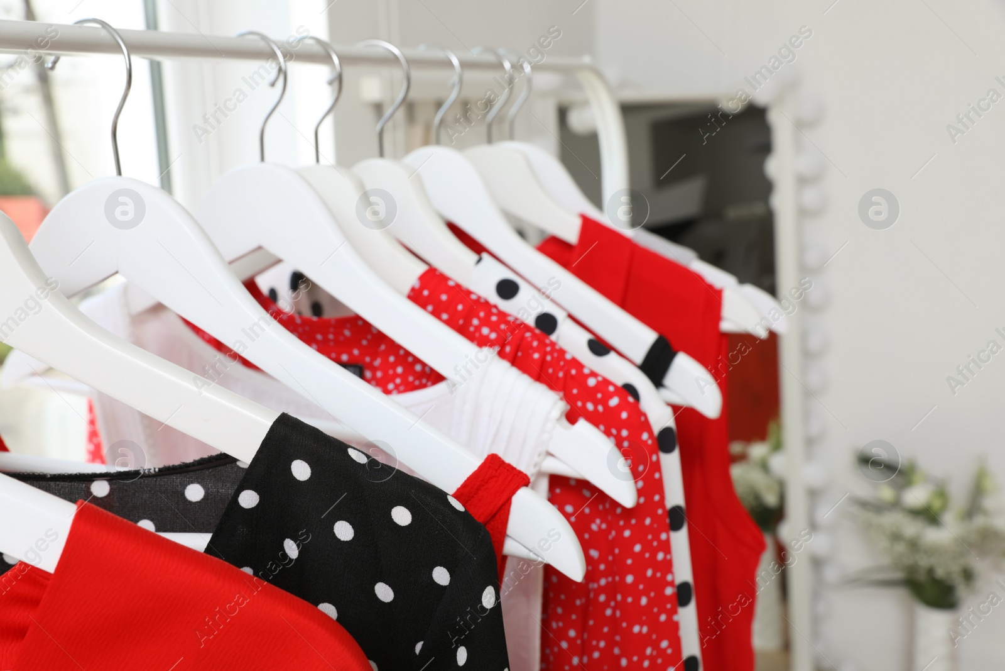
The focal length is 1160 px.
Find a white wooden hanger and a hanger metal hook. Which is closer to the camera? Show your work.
White wooden hanger: at (240, 324), depth ~ 45.1 cm
Hanger metal hook: at (125, 88), depth ~ 49.6 cm
Depths: 45.1 < 49.6
Answer: white wooden hanger
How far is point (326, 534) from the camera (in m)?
0.414
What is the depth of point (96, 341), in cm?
41.3
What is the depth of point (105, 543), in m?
0.371
